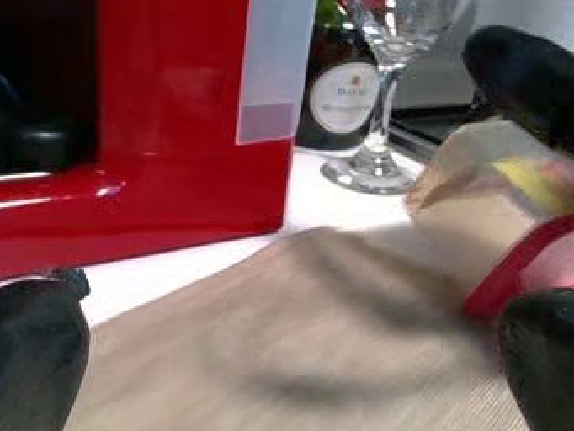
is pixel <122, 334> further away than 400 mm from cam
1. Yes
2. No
2
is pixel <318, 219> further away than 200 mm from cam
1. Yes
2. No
1
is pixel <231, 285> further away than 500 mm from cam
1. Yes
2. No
2
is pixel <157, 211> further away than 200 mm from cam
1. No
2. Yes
2
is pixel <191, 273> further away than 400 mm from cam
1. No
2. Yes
1
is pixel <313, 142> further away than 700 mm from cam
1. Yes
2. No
2
